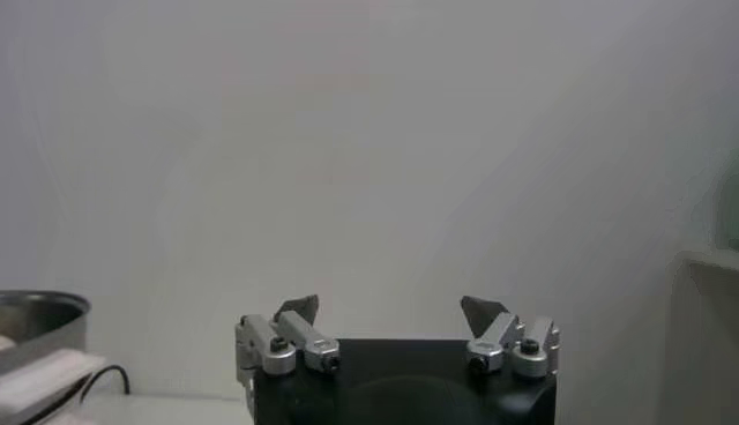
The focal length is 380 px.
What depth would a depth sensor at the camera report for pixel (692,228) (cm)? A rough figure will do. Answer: 58 centimetres
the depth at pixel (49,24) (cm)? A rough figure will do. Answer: 64 centimetres
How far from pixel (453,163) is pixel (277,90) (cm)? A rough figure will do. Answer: 31 centimetres
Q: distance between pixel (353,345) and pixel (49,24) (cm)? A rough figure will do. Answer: 81 centimetres
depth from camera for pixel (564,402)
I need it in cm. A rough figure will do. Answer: 61 centimetres
